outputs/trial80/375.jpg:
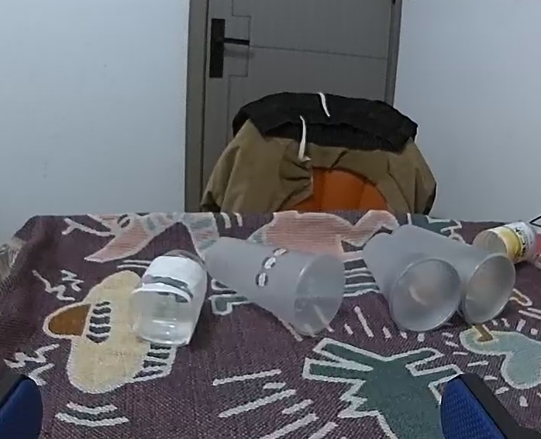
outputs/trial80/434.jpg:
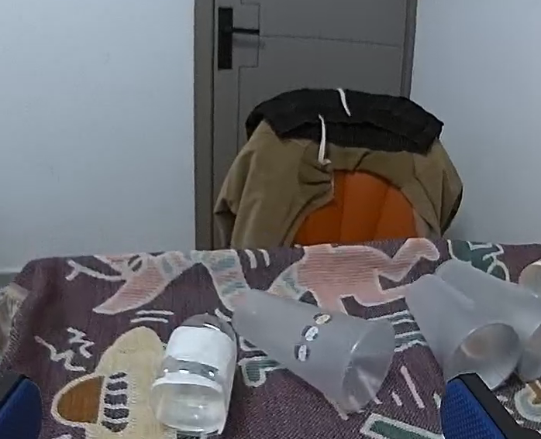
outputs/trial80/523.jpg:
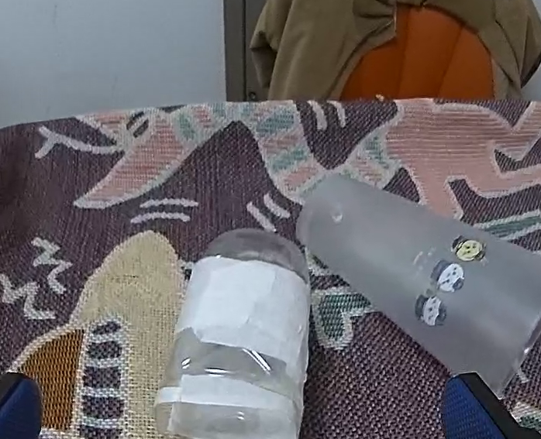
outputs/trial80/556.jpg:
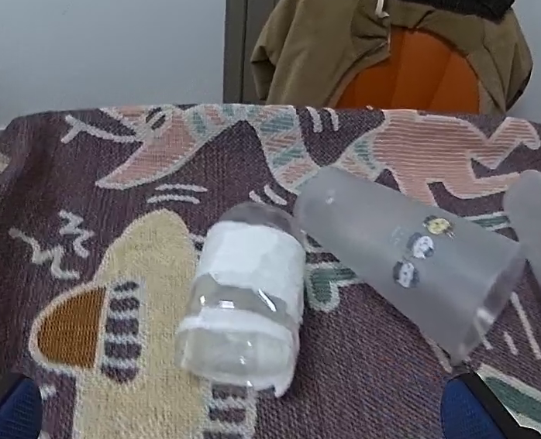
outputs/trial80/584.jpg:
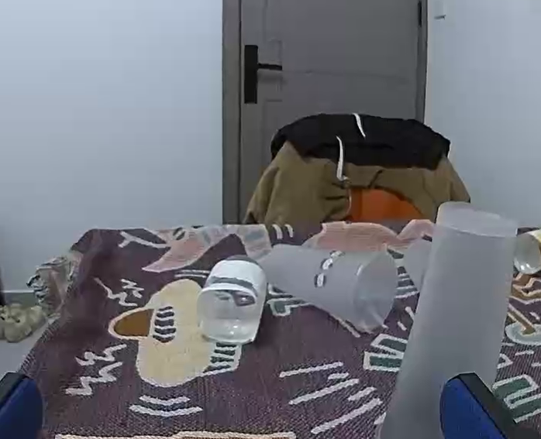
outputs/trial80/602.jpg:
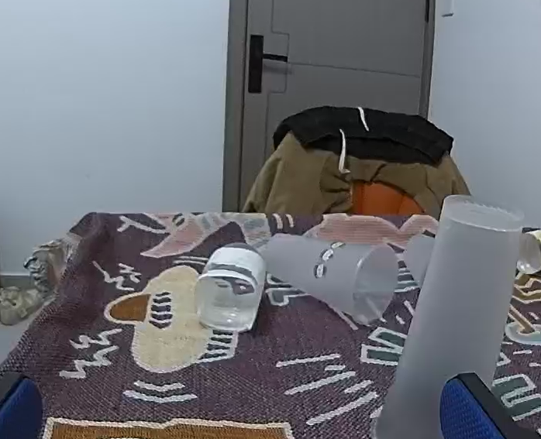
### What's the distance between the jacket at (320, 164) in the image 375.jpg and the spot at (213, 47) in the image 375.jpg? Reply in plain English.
A straight line from the jacket at (320, 164) in the image 375.jpg to the spot at (213, 47) in the image 375.jpg would be 0.78m long.

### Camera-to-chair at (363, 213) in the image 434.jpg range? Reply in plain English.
The chair at (363, 213) in the image 434.jpg sits 1.25m from the camera.

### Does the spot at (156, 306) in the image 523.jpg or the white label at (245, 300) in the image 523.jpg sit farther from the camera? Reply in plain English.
As for the spot at (156, 306) in the image 523.jpg and the white label at (245, 300) in the image 523.jpg, the farther away is the spot at (156, 306) in the image 523.jpg.

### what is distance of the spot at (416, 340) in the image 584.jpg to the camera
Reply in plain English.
Measured from the camera, the spot at (416, 340) in the image 584.jpg is 0.30m away.

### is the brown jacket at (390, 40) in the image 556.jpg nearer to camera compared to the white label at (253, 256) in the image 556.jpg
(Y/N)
N

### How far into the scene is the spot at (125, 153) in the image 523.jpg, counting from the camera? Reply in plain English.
The spot at (125, 153) in the image 523.jpg has a depth from the camera of 0.36m.

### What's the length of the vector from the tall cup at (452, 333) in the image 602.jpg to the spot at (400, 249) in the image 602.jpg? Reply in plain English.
The Euclidean distance from the tall cup at (452, 333) in the image 602.jpg to the spot at (400, 249) in the image 602.jpg measures 0.45m.

